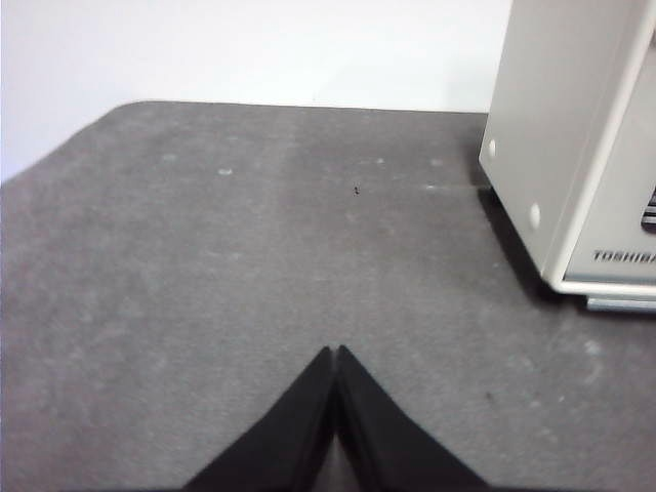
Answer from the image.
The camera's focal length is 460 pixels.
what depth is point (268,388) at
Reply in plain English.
From the look of it, point (268,388) is 26.2cm from the camera.
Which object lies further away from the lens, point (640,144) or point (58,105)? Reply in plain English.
Depth comparison of point (640,144) and point (58,105): the farther is point (58,105).
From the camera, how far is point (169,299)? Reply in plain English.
The camera is separated from point (169,299) by 32.5cm.
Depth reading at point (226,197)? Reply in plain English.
The estimated depth of point (226,197) from the camera is 45.7cm.
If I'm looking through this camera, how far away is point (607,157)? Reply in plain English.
Point (607,157) lies at roughly 25.0cm from the camera.
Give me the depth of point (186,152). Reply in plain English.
From the lens, point (186,152) is about 55.2cm away.
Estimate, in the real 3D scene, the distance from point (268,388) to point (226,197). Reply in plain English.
The straight-line distance between point (268,388) and point (226,197) is 24.4cm.
